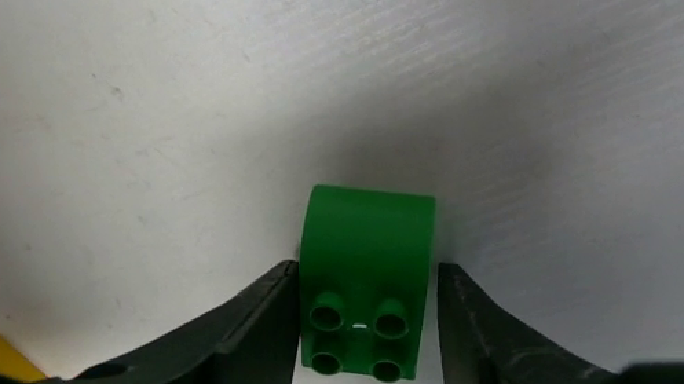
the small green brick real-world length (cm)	4.9
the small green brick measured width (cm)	3.0
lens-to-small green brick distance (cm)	12.9
